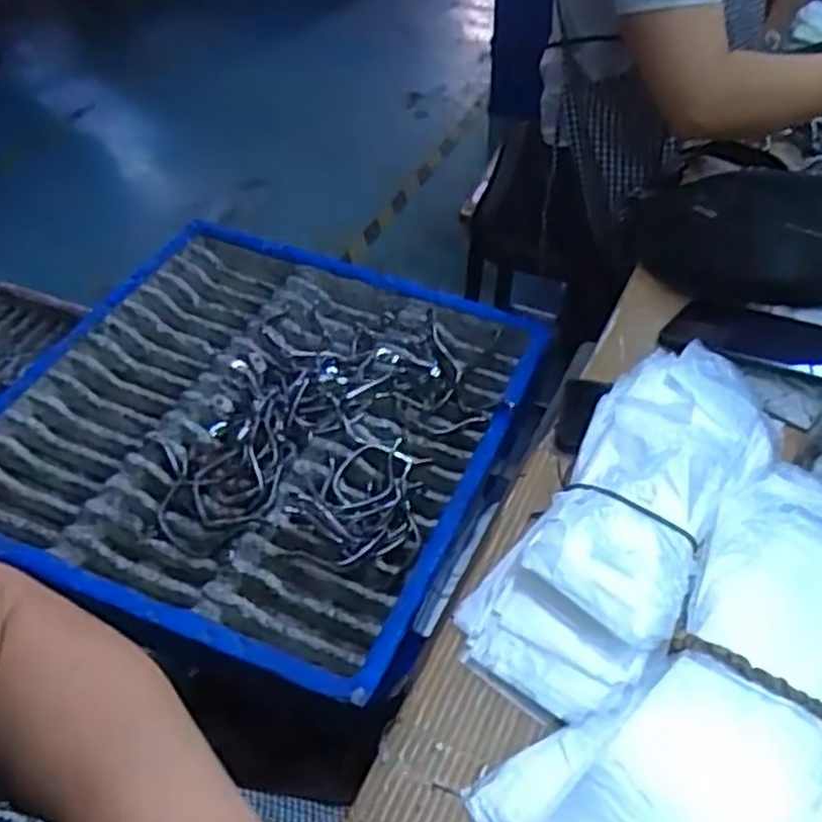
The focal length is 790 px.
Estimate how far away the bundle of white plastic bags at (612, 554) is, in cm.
56.1
